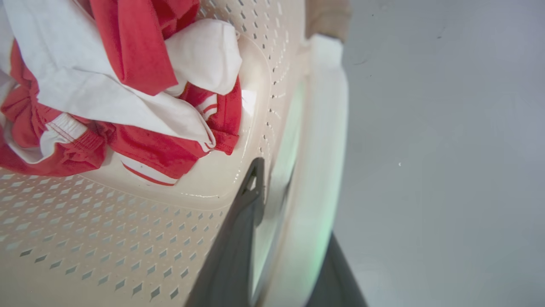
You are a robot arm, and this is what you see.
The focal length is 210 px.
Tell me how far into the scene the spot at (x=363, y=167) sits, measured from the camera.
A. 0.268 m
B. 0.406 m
A.
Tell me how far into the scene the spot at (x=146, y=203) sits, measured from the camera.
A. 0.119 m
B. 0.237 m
B.
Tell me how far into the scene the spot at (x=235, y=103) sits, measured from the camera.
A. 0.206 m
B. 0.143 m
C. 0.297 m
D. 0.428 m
A.
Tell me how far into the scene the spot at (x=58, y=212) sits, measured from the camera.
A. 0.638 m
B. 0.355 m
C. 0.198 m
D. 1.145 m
C.
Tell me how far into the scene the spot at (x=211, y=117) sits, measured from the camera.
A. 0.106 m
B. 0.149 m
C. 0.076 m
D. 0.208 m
D.
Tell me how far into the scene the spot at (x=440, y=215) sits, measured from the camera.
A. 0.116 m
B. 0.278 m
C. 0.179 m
B.
